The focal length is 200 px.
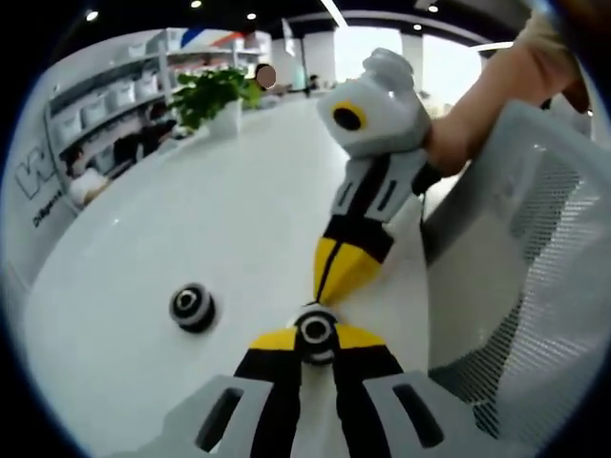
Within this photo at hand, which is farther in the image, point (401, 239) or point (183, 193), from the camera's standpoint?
point (183, 193)

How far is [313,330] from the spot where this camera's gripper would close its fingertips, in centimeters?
1.2

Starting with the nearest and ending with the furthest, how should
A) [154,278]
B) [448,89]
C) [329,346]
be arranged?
[329,346], [154,278], [448,89]

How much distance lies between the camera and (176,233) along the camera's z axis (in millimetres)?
243

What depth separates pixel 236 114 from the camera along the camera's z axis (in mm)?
628

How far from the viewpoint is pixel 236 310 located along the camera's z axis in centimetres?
15.5

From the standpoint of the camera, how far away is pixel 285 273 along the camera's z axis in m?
0.18

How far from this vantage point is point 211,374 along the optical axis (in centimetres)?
11.3

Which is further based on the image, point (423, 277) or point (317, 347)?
point (423, 277)

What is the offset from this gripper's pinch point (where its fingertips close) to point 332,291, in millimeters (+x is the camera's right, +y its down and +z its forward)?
(12, -17, 30)

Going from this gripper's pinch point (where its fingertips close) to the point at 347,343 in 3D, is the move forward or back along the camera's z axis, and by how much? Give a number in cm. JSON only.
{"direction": "back", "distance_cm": 2.5}

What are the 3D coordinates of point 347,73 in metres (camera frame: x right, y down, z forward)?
(0.866, -3.884, 3.713)

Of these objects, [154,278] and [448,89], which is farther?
[448,89]

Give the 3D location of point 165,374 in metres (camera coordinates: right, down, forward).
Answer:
(-0.123, 0.117, 0.105)

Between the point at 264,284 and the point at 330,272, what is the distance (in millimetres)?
65

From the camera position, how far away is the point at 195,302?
0.14 meters

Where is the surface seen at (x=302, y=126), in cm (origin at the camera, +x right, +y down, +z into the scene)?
(-3.3, -35.9, 60.4)

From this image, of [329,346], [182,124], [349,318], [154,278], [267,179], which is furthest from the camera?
[182,124]

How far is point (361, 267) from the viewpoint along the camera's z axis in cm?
14.0

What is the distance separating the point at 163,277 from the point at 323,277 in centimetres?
18.3

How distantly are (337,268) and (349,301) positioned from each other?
1.39 inches

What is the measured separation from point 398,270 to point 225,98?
722 millimetres

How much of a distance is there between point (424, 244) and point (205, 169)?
46.1 centimetres

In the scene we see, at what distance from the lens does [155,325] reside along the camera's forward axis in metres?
0.14

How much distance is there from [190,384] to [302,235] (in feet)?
0.60

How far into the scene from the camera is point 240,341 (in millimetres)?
135

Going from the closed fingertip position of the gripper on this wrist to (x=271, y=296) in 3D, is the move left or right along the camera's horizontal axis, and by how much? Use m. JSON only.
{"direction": "left", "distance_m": 0.038}
